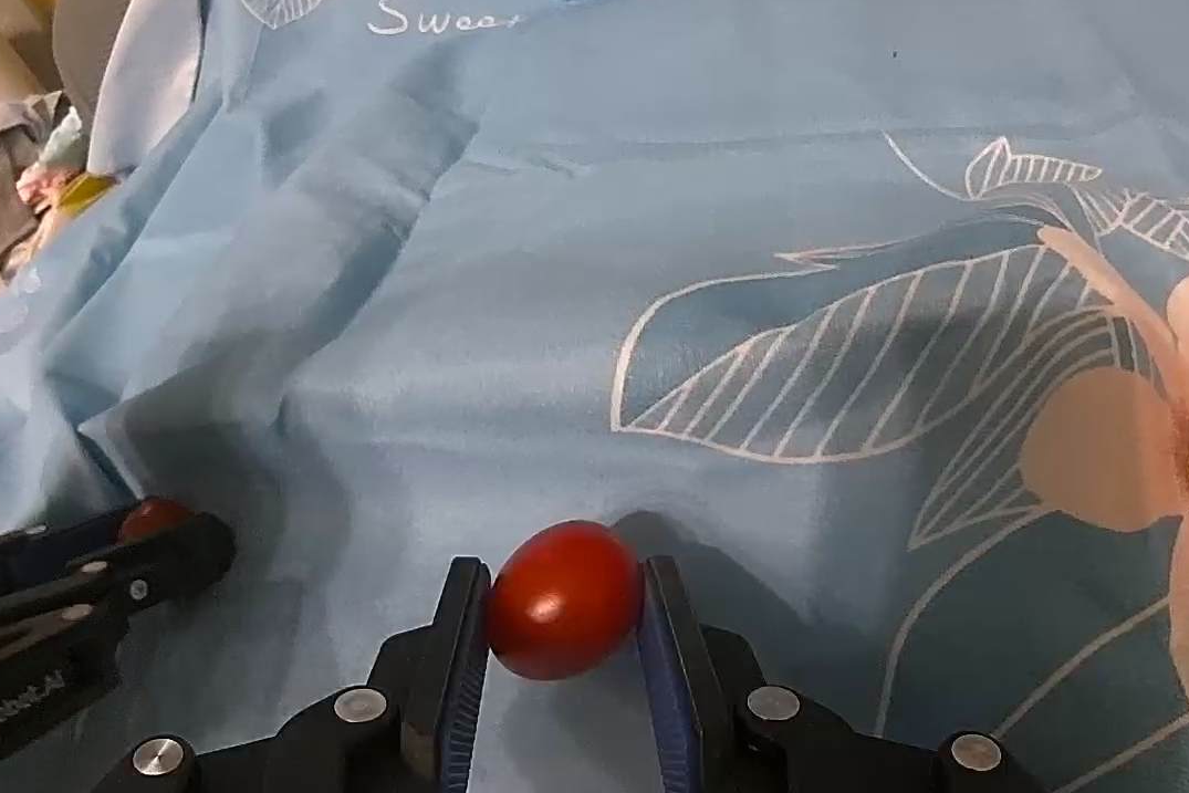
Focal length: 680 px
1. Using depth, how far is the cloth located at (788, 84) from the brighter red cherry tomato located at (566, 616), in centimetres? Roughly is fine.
19
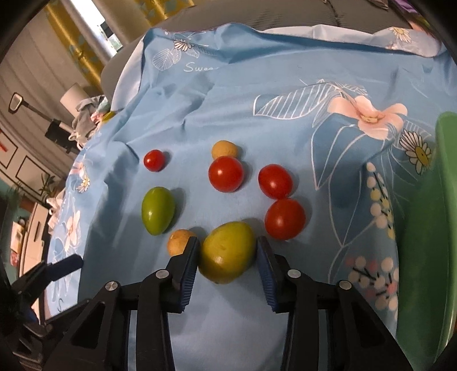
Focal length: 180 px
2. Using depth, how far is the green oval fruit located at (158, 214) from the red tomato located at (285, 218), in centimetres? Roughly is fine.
11
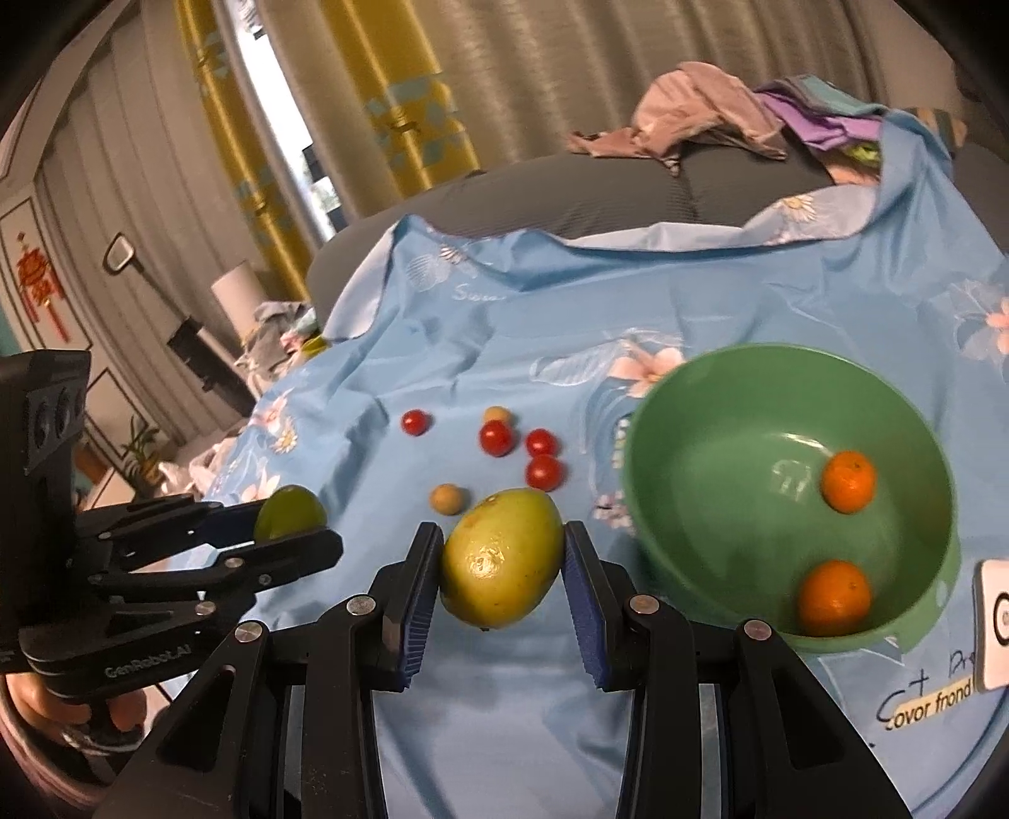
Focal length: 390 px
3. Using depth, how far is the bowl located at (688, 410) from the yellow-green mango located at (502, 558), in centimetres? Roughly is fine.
20
